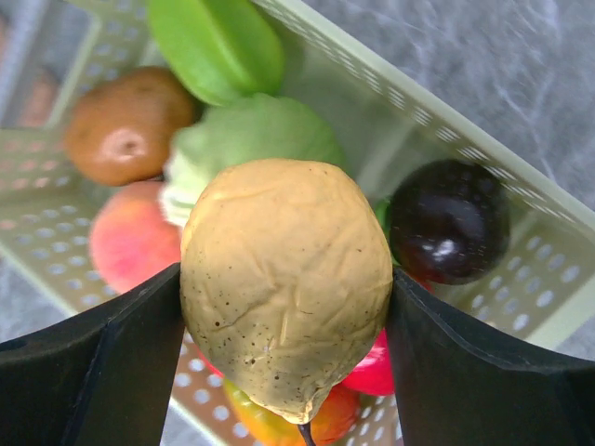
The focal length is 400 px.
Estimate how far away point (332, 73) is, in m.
0.248
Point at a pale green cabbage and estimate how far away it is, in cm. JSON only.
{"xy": [268, 125], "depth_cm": 19.0}
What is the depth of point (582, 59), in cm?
21.4
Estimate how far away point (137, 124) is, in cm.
23.3
